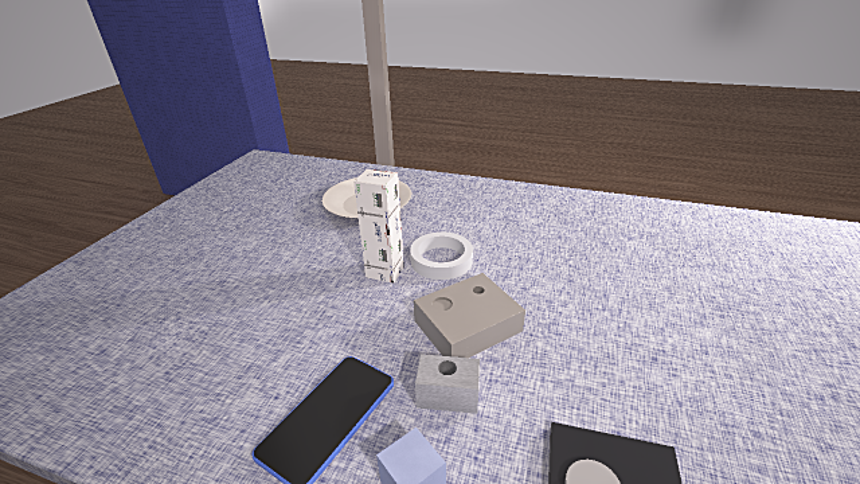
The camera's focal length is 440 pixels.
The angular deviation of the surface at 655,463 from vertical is 90°.
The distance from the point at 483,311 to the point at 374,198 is 21.3 cm.
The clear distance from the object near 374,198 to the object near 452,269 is 1.3 cm.
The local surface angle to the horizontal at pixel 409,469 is 0°.
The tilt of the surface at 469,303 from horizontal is 0°.
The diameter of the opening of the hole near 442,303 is 2.7 cm.
